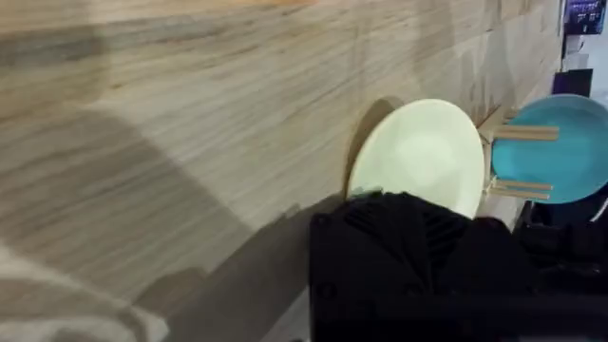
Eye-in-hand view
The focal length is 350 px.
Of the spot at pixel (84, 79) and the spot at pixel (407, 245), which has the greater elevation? It's the spot at pixel (407, 245).
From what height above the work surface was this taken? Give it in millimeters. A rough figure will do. The camera is at 106 mm.
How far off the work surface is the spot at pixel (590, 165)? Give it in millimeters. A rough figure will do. Its height is 101 mm.
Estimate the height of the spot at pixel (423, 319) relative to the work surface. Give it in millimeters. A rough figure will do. Its height is 79 mm.
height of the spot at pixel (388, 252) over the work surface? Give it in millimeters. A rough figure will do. It's 59 mm up.
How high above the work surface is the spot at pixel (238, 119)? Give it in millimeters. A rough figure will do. Its height is 0 mm.
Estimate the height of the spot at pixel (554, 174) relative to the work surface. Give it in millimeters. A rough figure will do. It's 71 mm up.
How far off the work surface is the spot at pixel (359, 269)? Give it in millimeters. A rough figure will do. Its height is 56 mm.
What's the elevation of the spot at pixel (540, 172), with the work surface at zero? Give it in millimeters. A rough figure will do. Its height is 58 mm.
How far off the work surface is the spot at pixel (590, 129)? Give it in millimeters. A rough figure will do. It's 96 mm up.
